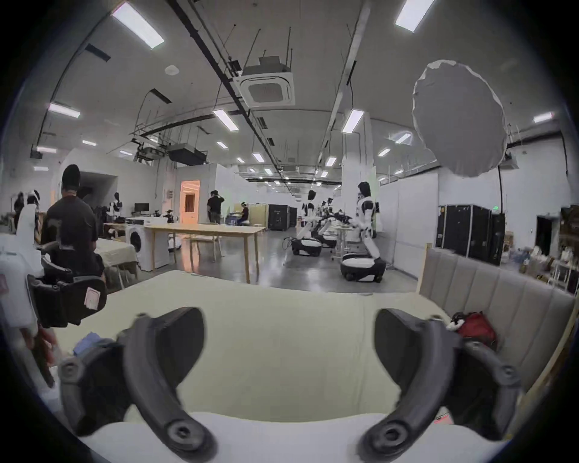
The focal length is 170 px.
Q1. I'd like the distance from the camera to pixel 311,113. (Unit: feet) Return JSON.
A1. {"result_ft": 18.3}

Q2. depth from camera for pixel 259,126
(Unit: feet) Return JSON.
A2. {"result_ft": 22.4}

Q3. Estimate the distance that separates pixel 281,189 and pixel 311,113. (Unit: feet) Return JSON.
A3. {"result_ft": 14.3}

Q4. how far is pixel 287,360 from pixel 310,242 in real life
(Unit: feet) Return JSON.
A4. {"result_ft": 11.2}

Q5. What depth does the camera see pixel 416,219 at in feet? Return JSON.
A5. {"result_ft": 7.7}

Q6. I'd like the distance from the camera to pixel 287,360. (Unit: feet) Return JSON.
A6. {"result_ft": 1.6}

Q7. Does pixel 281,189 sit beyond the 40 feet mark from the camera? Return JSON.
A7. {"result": false}

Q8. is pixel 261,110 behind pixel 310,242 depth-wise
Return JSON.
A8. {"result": true}

